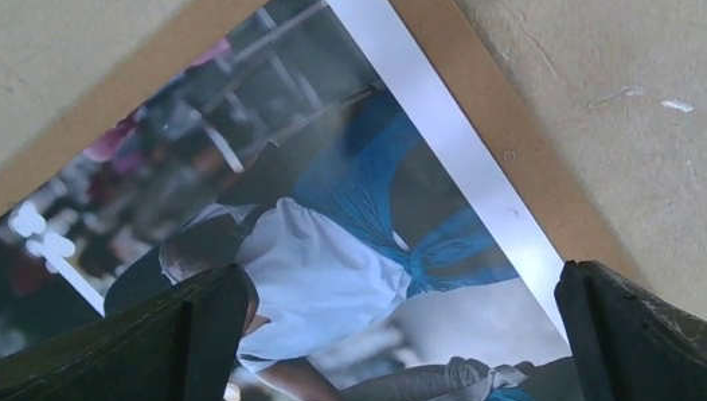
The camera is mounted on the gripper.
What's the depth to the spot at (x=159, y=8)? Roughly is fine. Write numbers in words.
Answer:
twenty centimetres
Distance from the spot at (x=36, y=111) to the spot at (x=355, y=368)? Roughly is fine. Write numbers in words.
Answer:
sixteen centimetres
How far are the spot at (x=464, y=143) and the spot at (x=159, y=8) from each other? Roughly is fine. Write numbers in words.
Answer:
eleven centimetres
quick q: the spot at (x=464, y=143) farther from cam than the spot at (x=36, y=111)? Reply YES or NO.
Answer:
NO
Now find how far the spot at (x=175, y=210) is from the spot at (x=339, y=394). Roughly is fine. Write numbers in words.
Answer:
ten centimetres
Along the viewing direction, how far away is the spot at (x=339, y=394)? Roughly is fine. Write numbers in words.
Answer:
twenty-five centimetres
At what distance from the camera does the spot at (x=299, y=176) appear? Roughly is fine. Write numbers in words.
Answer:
twenty-one centimetres
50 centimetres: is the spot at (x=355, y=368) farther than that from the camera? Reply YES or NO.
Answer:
NO
